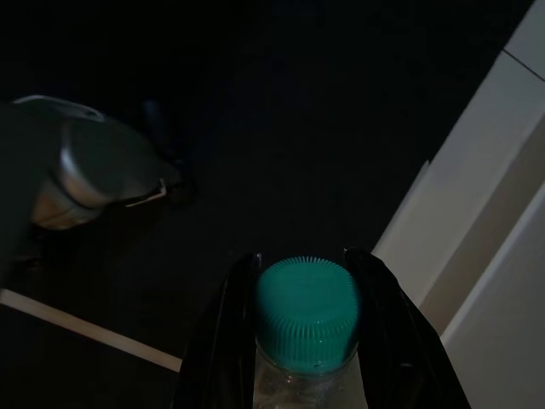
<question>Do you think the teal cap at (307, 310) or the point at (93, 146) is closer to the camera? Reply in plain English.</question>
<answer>The teal cap at (307, 310) is nearer.</answer>
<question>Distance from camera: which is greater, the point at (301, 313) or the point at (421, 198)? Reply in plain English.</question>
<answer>The farther one is the point at (421, 198).</answer>
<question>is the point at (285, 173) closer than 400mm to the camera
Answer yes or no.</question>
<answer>no</answer>
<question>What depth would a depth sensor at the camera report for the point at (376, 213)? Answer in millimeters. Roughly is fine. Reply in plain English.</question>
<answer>It's 681mm away.</answer>
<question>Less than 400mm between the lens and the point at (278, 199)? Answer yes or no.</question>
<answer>no</answer>
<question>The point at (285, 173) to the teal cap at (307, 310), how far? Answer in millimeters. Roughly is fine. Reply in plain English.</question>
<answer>They're about 578mm apart.</answer>
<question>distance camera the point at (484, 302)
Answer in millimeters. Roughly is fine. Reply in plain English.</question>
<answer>It's roughly 576mm from the lens.</answer>
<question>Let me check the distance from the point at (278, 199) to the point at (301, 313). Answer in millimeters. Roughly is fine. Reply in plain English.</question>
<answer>584mm or so.</answer>
